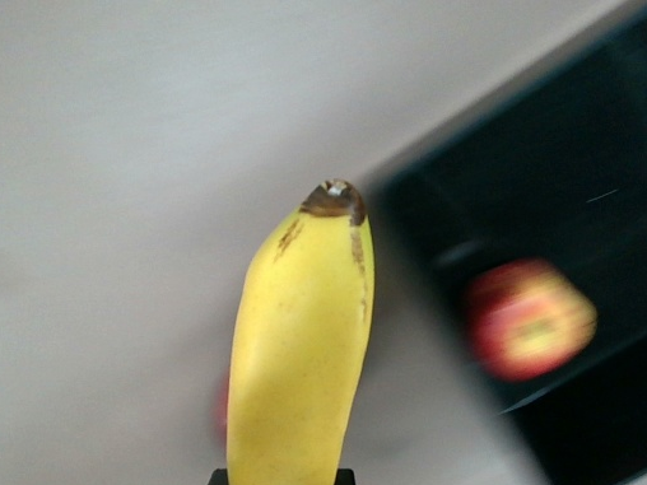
- If the banana at column 306, row 302 were moved to the other side of the apple at column 530, row 321, which way would it travel in the picture, left or right?
- Right
- If the camera were focused on the apple at column 530, row 321, would switching to the banana at column 306, row 302 mean focusing nearer?
- Yes
- Starting at the banana at column 306, row 302 and applying the offset to the apple at column 530, row 321 twice, on which side of the apple at column 530, row 321 do you land, left or right?
- Right
- Suppose a laser rangefinder on the camera measures both. Which reflection returns sooner, the apple at column 530, row 321 or the banana at column 306, row 302?
- The banana
